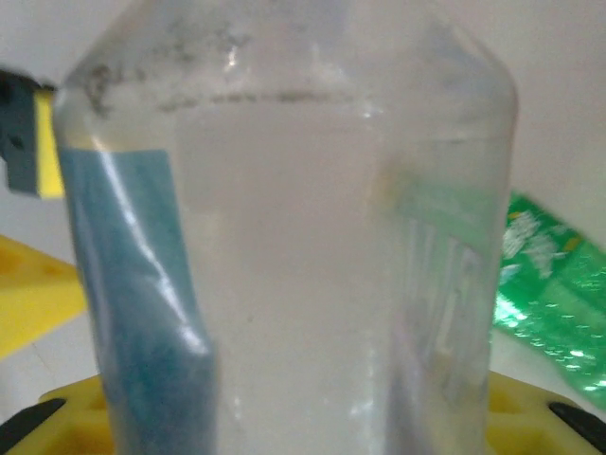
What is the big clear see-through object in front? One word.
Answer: Bottle
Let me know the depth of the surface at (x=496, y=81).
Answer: Approximately 23.1 cm.
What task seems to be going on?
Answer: Picking up a plastic bottle
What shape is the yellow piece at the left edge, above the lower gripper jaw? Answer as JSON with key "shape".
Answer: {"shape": "triangular"}
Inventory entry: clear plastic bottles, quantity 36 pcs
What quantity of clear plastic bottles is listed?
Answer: 36 pcs
